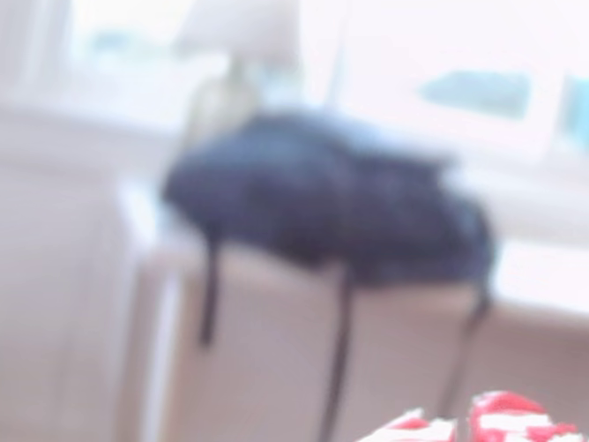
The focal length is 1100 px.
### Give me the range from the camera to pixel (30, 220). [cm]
About 191.8 cm

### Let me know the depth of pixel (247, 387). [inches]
About 80.0 in

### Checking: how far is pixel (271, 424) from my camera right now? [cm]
About 205.9 cm

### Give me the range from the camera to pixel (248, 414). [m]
About 2.047 m

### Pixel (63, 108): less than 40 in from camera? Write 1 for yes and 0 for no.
0

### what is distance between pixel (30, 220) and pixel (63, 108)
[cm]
About 21.1 cm

